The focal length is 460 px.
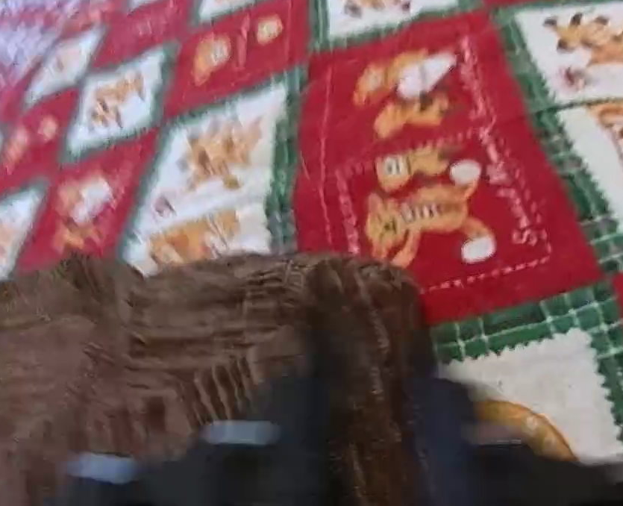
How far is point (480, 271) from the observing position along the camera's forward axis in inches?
5.10

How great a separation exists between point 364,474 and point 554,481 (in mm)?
53

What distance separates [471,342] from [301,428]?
61mm

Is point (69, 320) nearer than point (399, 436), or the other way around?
point (399, 436)

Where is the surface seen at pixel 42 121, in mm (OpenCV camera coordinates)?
(-218, -100, 310)

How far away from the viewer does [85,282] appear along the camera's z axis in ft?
0.619

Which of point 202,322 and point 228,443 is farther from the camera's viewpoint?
point 202,322

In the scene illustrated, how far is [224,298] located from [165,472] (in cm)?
8.6

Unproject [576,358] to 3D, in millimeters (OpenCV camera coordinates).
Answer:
(70, 29, 105)

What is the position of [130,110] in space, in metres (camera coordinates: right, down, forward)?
(-0.114, -0.086, 0.260)

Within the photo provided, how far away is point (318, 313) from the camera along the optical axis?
13.2 centimetres

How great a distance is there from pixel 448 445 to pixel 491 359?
4.7 cm

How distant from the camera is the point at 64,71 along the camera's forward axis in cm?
34.2

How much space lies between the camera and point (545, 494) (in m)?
0.059

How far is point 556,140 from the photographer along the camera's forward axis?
0.139m

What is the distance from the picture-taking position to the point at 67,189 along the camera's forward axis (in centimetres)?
24.8

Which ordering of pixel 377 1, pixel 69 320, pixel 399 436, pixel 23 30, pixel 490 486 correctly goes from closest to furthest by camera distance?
1. pixel 490 486
2. pixel 399 436
3. pixel 69 320
4. pixel 377 1
5. pixel 23 30

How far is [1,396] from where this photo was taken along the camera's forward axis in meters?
0.183

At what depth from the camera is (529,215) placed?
0.131m

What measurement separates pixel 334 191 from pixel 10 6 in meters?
1.179

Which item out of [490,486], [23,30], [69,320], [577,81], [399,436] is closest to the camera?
[490,486]

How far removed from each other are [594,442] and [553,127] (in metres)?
0.107

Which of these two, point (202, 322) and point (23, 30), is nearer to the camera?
point (202, 322)
